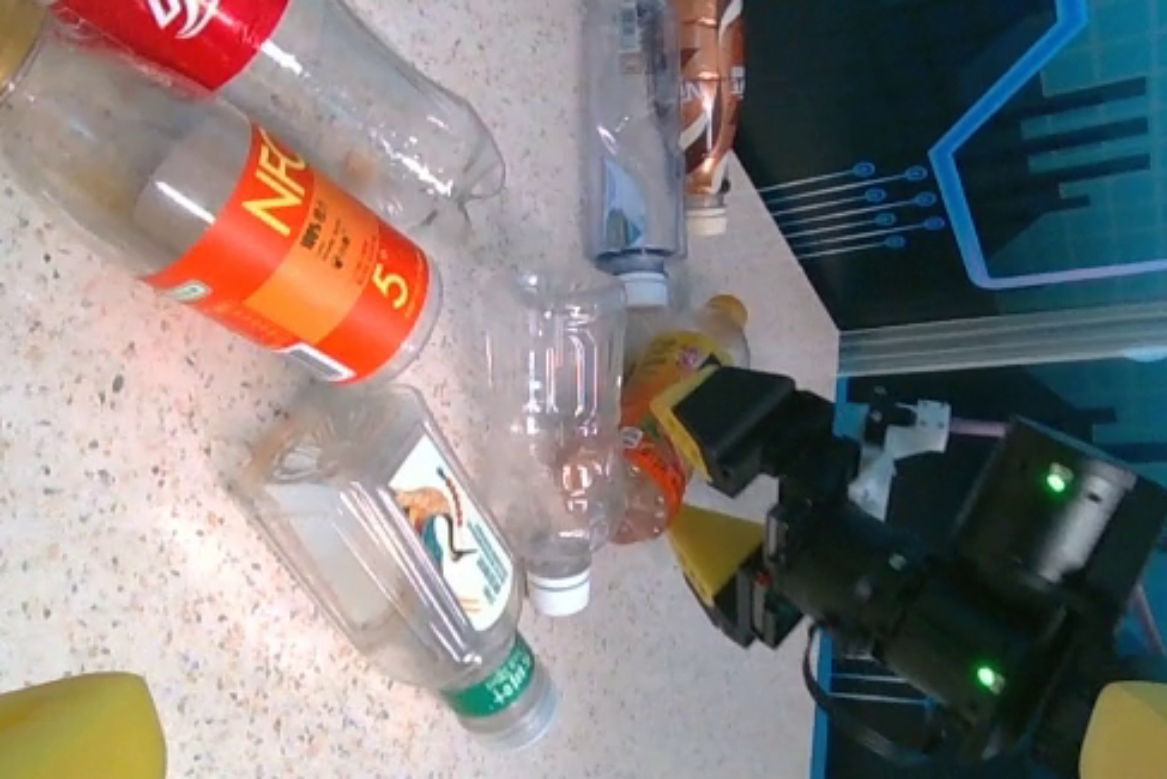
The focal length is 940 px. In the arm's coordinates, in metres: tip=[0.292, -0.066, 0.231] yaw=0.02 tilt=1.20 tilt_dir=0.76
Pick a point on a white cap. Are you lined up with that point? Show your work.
White cap: at (645, 288)
Where the gripper would land if lowered vertically: left of the picture
Offset right in the picture ≈ 0.357 m
Offset up in the picture ≈ 0.173 m
Picture right, in the arm's axes = (cos(yaw), sin(yaw)) = (cos(0.02), sin(0.02)) = (1.000, 0.020)
Picture up, in the arm's axes = (-sin(yaw), cos(yaw)) = (-0.020, 1.000)
Move = offset right × picture right + offset up × picture up = 0.357 × (1.000, 0.020) + 0.173 × (-0.020, 1.000) = (0.354, 0.180) m
Target = tip + move = (0.292, -0.066) + (0.354, 0.180) = (0.646, 0.114) m
Length of the move = √(0.354² + 0.180²) = 0.397 m
Lined up (within 0.02 m)? 0.397 ≥ 0.02, so no
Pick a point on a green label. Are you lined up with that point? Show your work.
Green label: at (506, 681)
Where the gripper would land if lowered vertically: left of the picture
Offset right in the picture ≈ 0.226 m
Offset up in the picture ≈ -0.025 m
Picture right, in the arm's axes = (cos(yaw), sin(yaw)) = (cos(0.02), sin(0.02)) = (1.000, 0.020)
Picture up, in the arm's axes = (-sin(yaw), cos(yaw)) = (-0.020, 1.000)
Move = offset right × picture right + offset up × picture up = 0.226 × (1.000, 0.020) + (-0.025) × (-0.020, 1.000) = (0.227, -0.020) m
Target = tip + move = (0.292, -0.066) + (0.227, -0.020) = (0.519, -0.086) m
Length of the move = √(0.227² + (-0.020)²) = 0.228 m
Lined up (within 0.02 m)? 0.228 ≥ 0.02, so no
